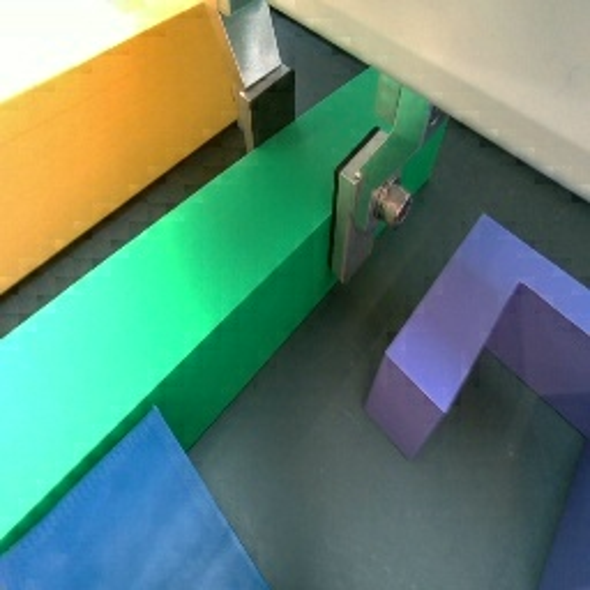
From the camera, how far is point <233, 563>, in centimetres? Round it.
7cm from the camera.

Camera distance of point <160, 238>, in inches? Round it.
Its depth is about 5in.

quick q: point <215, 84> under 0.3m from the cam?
Yes.

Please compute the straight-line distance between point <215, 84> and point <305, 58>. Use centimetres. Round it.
approx 9cm

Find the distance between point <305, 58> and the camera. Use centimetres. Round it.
Somewhere near 24cm.

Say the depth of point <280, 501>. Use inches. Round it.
Estimated at 4in.

